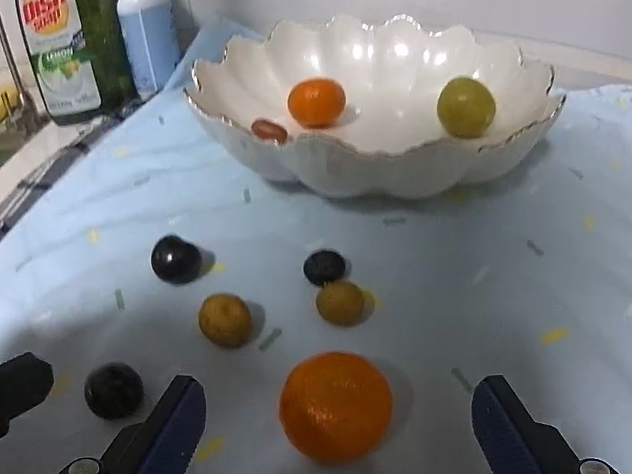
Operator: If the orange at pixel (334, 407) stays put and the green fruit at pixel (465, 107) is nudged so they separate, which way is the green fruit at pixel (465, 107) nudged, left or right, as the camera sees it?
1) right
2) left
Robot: 1
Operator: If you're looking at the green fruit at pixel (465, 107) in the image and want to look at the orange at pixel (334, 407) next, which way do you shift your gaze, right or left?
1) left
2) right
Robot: 1
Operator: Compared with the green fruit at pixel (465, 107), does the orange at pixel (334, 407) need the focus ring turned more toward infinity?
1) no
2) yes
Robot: 1
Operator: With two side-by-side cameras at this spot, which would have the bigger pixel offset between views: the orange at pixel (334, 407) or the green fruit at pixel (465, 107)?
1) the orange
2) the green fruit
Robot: 1
